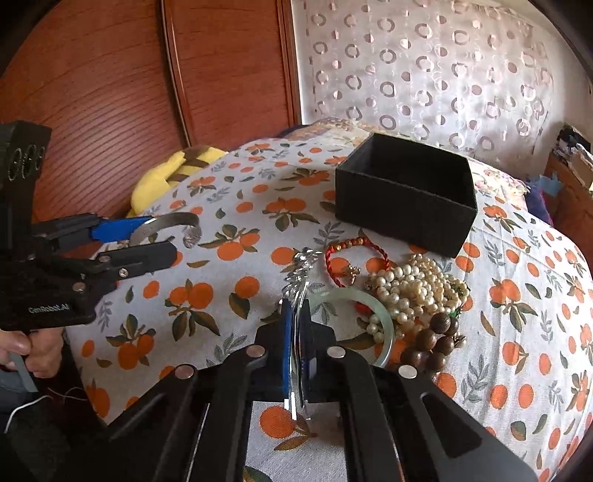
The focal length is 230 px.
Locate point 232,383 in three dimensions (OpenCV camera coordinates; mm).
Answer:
(-19, 41, 60)

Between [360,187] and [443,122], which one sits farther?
[443,122]

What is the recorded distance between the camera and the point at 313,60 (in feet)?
5.29

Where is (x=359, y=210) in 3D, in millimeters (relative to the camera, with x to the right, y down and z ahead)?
(59, -36, 202)

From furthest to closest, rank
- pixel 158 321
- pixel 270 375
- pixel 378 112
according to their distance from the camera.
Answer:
pixel 378 112 → pixel 158 321 → pixel 270 375

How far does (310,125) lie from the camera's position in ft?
4.01

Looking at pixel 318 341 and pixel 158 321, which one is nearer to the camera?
pixel 318 341

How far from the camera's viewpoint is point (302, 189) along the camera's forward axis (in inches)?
10.72

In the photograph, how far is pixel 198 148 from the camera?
555 mm

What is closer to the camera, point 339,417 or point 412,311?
point 339,417

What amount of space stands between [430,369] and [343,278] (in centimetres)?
9.6

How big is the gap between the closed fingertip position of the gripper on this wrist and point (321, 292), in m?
0.04

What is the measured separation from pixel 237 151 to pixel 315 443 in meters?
0.44

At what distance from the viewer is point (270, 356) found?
3.03 inches

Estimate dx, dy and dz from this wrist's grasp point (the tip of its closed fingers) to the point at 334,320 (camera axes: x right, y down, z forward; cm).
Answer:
(2.6, 1.2, 2.3)

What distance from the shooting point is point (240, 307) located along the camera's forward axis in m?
0.17

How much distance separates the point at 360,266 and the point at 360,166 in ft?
0.40

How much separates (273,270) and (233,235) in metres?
0.07

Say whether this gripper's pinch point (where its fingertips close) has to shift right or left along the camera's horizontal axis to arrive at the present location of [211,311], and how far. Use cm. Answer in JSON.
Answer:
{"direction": "left", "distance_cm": 6.6}

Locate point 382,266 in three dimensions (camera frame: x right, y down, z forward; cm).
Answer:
(7.2, 1.3, 18.0)

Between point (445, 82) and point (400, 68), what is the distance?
0.39 m

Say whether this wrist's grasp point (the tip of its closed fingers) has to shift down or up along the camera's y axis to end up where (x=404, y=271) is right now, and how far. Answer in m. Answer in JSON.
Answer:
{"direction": "up", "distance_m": 0.020}

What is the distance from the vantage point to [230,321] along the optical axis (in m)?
0.16

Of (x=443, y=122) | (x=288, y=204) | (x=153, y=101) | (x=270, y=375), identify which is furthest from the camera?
(x=443, y=122)

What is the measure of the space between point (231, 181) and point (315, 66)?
83.98 inches

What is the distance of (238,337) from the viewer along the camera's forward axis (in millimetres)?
149

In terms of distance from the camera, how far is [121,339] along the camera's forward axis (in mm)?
149
